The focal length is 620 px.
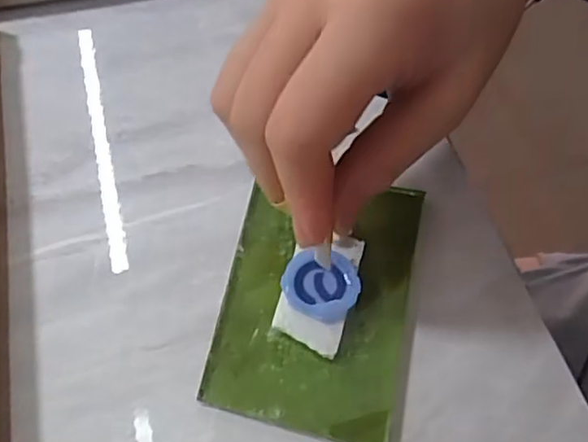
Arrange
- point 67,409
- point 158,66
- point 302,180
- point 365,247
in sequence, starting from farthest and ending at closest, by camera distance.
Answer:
point 158,66
point 365,247
point 67,409
point 302,180

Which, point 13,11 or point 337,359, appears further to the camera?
point 13,11

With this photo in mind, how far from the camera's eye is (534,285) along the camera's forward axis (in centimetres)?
40.6

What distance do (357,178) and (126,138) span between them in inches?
4.79

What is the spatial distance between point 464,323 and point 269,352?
2.84 inches

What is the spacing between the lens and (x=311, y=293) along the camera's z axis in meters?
0.22

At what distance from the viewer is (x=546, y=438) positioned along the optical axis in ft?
0.67

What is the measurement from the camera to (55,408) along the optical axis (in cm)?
20.3

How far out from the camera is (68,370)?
0.692 ft

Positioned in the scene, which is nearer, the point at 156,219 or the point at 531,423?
the point at 531,423

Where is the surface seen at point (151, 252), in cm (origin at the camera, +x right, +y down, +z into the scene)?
(-5.5, 1.2, 23.7)

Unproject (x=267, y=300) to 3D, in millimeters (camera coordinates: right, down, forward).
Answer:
(-10, 29, 222)

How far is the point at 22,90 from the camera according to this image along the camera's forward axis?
28.0 centimetres

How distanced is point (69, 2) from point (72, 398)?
197 millimetres

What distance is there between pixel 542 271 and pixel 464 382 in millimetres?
229

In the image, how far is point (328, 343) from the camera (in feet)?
0.70

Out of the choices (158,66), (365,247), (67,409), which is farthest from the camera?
(158,66)

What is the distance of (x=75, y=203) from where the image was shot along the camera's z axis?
24.8 centimetres

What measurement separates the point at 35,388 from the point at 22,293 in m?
0.04

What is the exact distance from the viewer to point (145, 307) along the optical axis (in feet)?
0.74

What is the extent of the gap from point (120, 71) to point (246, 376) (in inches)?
6.18

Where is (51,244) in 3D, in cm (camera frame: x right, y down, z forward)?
(-9.4, 0.9, 23.7)
